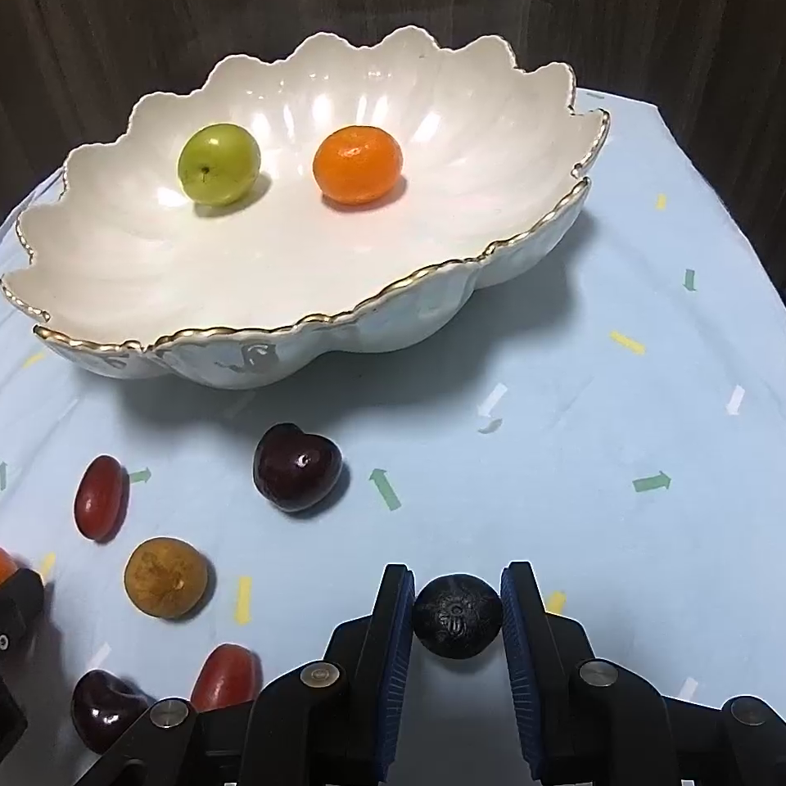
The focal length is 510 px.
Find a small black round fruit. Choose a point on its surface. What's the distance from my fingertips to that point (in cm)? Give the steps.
Where the fingertips would meet: pixel (459, 587), depth: about 12.9 cm
Small black round fruit: pixel (458, 614), depth: about 11.0 cm
Forward = object depth - fingertip depth = 11.0 - 12.9 = -1.9 cm
Right of the fingertips: about -0.1 cm
Down from the fingertips: about 0.1 cm
Total distance = sqrt(forward^2 + right^2 + down^2) = sqrt((-1.9)^2 + (-0.1)^2 + 0.1^2) = 1.9 cm
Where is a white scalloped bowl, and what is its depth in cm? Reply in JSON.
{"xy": [253, 277], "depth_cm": 21.4}
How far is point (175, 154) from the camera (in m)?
0.241
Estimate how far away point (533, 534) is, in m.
0.158
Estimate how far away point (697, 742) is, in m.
0.061
